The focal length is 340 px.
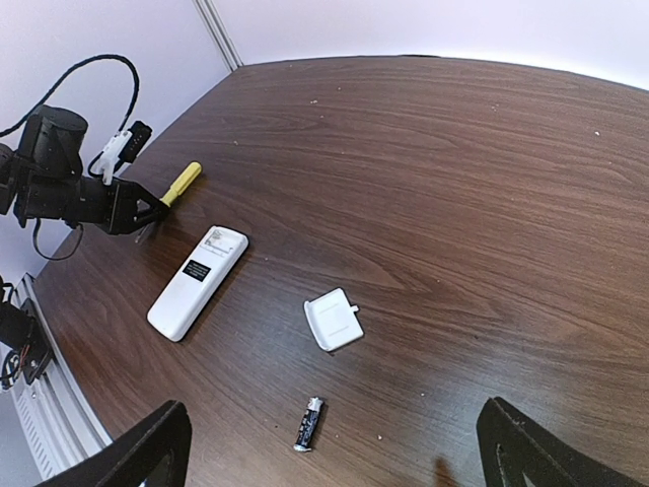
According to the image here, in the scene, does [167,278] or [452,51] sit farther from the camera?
[452,51]

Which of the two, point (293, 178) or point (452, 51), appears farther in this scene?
point (452, 51)

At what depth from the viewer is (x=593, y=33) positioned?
1.147ft

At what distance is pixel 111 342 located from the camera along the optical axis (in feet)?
1.107

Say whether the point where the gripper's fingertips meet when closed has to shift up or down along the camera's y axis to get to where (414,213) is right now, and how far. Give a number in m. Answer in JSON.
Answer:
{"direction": "up", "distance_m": 0.081}

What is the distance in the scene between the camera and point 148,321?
33.9 cm

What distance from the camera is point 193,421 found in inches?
9.96

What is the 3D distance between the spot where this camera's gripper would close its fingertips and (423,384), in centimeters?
15.5

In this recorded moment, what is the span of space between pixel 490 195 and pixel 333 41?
0.524 m

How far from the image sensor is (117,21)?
542 millimetres

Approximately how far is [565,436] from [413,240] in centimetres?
20.6

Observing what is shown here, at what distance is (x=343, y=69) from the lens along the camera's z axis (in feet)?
1.889

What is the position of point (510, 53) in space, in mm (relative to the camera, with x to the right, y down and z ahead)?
(305, -317, 466)

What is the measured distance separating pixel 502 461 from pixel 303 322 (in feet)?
0.726

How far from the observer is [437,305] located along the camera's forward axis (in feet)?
0.849

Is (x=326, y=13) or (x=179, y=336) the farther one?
(x=326, y=13)

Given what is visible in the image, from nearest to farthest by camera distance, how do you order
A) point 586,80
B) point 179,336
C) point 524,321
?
point 524,321 < point 179,336 < point 586,80

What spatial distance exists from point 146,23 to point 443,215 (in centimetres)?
76.3

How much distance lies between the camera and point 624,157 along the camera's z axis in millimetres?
280

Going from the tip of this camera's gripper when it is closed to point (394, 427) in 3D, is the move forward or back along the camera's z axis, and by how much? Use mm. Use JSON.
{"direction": "forward", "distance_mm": 119}

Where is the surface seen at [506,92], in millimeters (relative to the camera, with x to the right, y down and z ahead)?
(245, -206, 404)

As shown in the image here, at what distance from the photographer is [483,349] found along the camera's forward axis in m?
0.226

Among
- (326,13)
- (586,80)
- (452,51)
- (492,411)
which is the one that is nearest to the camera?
(492,411)

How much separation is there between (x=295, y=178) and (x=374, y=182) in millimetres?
100

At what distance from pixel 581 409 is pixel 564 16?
0.527 meters

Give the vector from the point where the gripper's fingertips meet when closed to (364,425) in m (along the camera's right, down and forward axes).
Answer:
(0.023, 0.075, 0.126)

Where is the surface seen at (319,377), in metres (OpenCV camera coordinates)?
(-0.007, 0.104, 0.250)
